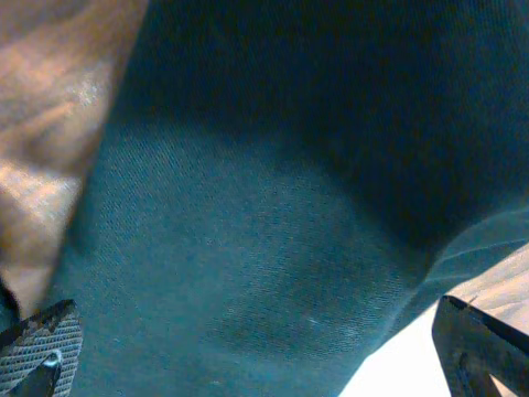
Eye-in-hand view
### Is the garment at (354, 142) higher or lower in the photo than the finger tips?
higher

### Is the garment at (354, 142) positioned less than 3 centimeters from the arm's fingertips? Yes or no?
no

